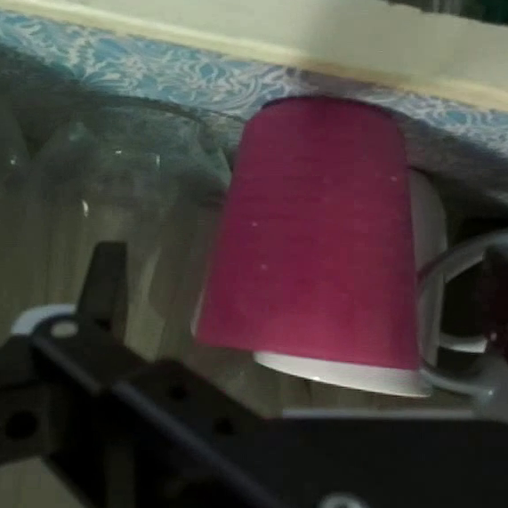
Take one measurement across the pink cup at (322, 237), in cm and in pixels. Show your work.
Actual size ≈ 6.3 cm
Edges: (223, 213), (414, 260)
Size in pixels = sqrt((414 - 223)^2 + (260 - 213)^2) = 197 px
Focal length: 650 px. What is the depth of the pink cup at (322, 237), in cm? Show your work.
Depth = focal length * actual size / size in pixels = 650 * 6.3 / 197 = 20.8 cm
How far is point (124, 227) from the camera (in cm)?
25.8
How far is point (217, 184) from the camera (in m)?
0.264
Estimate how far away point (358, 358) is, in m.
0.190
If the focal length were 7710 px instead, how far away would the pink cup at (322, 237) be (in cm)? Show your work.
Depth = focal length * actual size / size in pixels = 7710 * 6.3 / 197 = 246.6 cm
